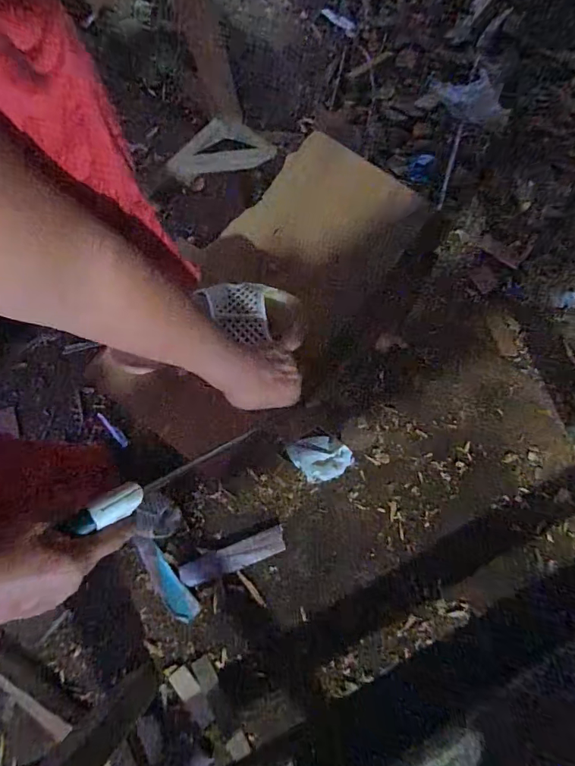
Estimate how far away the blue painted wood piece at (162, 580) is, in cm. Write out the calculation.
Endpoints: (134, 539), (193, 620)
True size: about 21.4 cm
Apparent size = sqrt((193 - 134)^2 + (620 - 539)^2) = 100 px
Focal length: about 440 px
Depth = focal length * true size / apparent size = 440 * 21.4 / 100 = 94.2 cm
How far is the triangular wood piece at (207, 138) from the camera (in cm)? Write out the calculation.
Endpoints: (166, 167), (275, 146)
True size: about 17.4 cm
Apparent size = sqrt((275 - 166)^2 + (167 - 146)^2) = 111 px
Depth = focal length * true size / apparent size = 440 * 17.4 / 111 = 69.0 cm
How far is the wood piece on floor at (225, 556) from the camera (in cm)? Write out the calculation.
Endpoints: (179, 578), (283, 538)
True size: about 23.9 cm
Apparent size = sqrt((283 - 179)^2 + (578 - 538)^2) = 111 px
Depth = focal length * true size / apparent size = 440 * 23.9 / 111 = 94.7 cm
